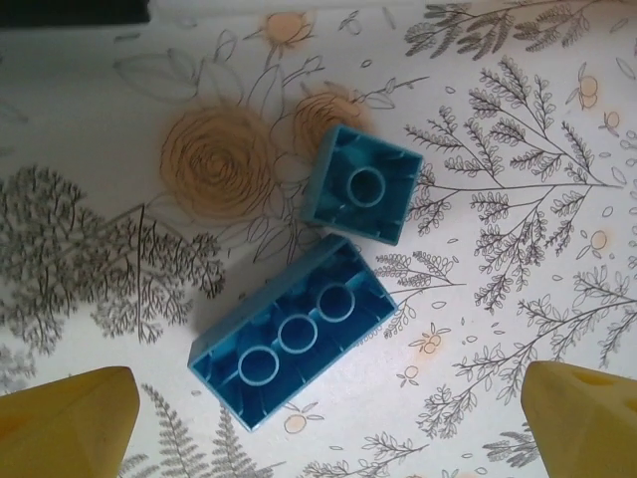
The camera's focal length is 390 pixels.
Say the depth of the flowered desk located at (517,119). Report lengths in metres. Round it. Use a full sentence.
The z-distance from the camera to the flowered desk located at (517,119) is 0.16 m.
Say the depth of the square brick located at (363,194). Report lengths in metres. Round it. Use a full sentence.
The z-distance from the camera to the square brick located at (363,194) is 0.13 m.
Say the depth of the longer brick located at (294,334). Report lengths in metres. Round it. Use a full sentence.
The z-distance from the camera to the longer brick located at (294,334) is 0.13 m.
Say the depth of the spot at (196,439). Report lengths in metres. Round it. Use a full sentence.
The z-distance from the camera to the spot at (196,439) is 0.14 m.
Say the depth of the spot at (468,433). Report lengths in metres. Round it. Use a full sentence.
The z-distance from the camera to the spot at (468,433) is 0.17 m.
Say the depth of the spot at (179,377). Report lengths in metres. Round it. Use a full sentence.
The z-distance from the camera to the spot at (179,377) is 0.14 m.
